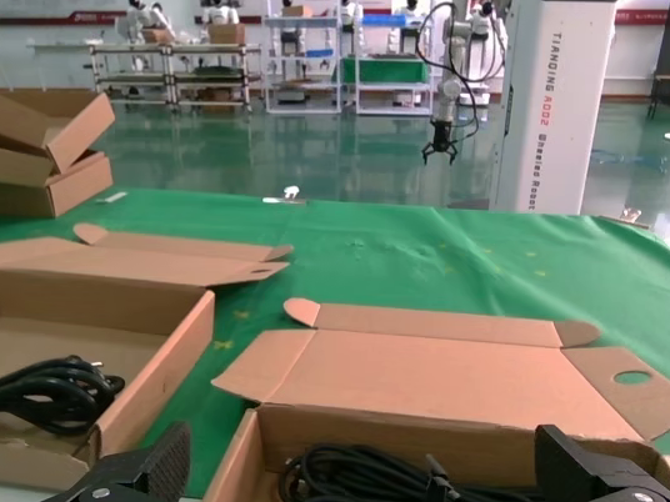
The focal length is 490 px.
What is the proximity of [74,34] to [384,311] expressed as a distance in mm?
6672

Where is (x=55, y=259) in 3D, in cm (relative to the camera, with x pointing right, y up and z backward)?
(-30.7, -0.9, -54.3)

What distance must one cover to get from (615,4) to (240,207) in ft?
4.222

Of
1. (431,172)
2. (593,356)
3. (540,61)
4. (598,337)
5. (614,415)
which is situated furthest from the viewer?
(431,172)

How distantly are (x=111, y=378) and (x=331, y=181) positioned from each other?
2.980 metres

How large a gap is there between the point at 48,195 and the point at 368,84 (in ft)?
14.496

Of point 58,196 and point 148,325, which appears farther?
point 58,196

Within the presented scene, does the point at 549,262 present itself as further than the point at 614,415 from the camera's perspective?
Yes

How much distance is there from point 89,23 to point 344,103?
3232 mm

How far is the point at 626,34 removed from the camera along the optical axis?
5.246 metres

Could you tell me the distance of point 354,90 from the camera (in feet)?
16.854

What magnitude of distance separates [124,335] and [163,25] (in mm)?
5839

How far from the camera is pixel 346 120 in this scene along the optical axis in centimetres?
508.8

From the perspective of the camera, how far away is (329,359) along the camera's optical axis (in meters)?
0.407

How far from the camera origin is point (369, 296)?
551 mm

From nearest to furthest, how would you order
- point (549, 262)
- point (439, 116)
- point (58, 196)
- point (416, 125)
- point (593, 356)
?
point (593, 356) < point (549, 262) < point (58, 196) < point (439, 116) < point (416, 125)

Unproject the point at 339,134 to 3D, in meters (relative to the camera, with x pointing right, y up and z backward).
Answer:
(0.044, 1.110, -4.615)

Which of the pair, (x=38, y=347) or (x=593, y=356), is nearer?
(x=593, y=356)

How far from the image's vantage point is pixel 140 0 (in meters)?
5.567

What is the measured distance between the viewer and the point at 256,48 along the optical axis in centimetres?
512.9

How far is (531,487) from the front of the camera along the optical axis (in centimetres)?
29.8

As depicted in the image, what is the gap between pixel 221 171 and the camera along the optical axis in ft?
11.601

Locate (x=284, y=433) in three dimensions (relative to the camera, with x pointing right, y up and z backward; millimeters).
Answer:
(-32, -117, -317)
